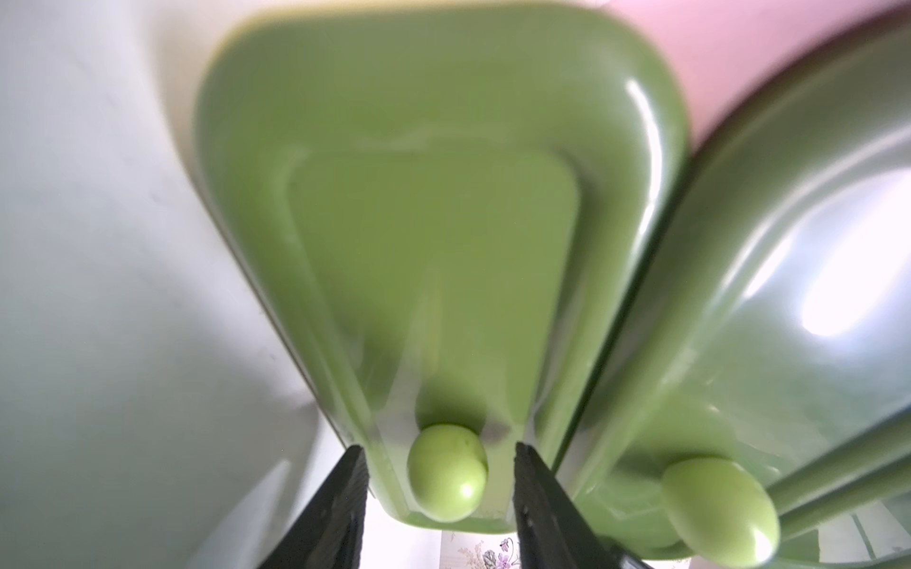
Fingertips to the round light-green knob @ (447, 457), what's the distance? Distance is 0.3 inches.
